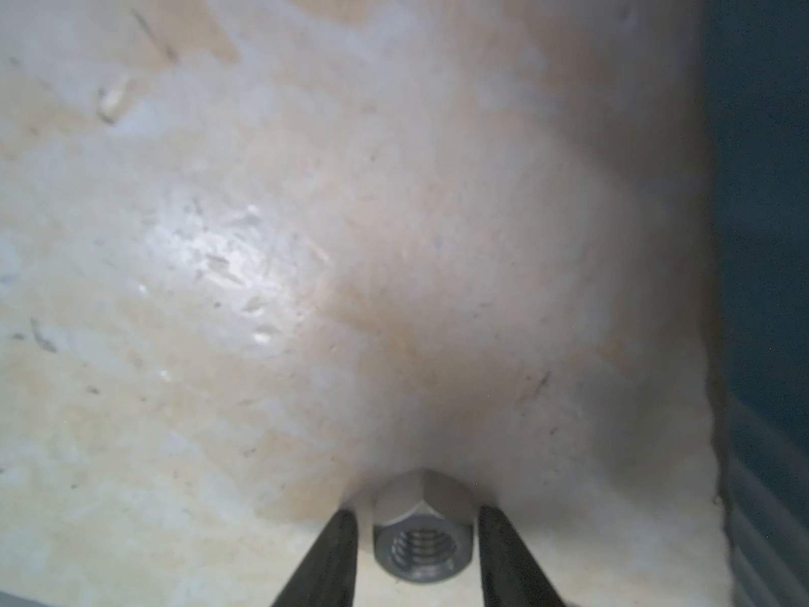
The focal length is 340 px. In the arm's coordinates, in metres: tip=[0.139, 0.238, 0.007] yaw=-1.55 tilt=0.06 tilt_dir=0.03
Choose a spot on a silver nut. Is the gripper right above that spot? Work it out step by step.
Silver nut: pixel (417, 546)
Going straight down, the gripper lands at: (422, 516)
Gap right in the image ≈ -0.002 m
Gap up in the image ≈ -0.002 m
Image right, in the arm's axes = (cos(yaw), sin(yaw)) = (cos(-1.55), sin(-1.55)) = (0.021, -1.000)
Image up, in the arm's axes = (-sin(yaw), cos(yaw)) = (1.000, 0.021)
Move = gap right × image right + gap up × image up = -0.002 × (0.021, -1.000) + (-0.002) × (1.000, 0.021) = (-0.002, 0.002) m
Target = tip + move = (0.139, 0.238) + (-0.002, 0.002) = (0.137, 0.240) m
Length of the move = √((-0.002)² + 0.002²) = 0.003 m
Lined up (within 0.02 m)? 0.003 < 0.02, so yes
